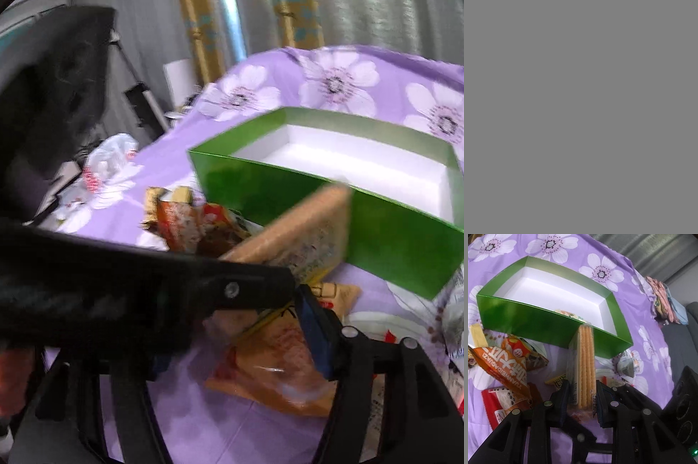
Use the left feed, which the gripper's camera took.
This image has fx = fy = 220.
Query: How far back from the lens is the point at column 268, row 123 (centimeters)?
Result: 29.7 cm.
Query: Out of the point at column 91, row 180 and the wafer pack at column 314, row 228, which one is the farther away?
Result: The point at column 91, row 180.
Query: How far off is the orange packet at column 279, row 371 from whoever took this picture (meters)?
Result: 0.091 m.
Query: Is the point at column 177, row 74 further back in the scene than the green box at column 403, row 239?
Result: Yep.
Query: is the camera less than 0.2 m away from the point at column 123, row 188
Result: Nope.
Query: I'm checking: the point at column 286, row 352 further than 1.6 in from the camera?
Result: Yep.
